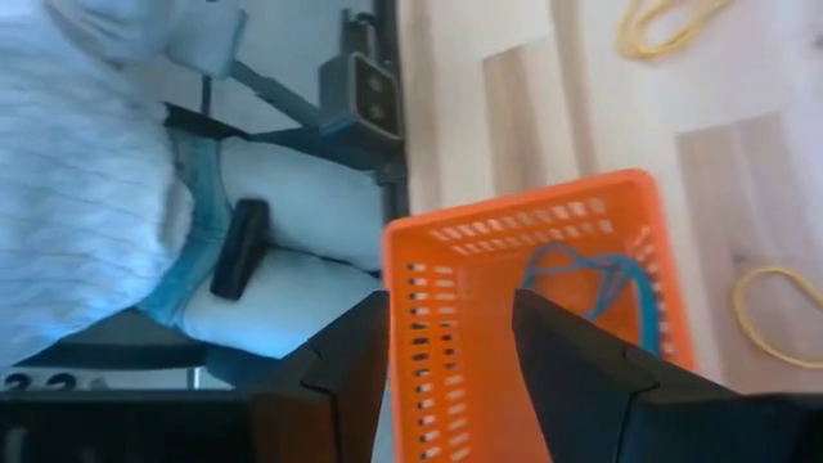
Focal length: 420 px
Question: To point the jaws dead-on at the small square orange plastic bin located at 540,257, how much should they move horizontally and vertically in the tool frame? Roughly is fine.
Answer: 5 cm to the right, 3 cm down

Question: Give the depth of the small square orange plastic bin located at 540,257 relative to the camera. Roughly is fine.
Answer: 21 cm

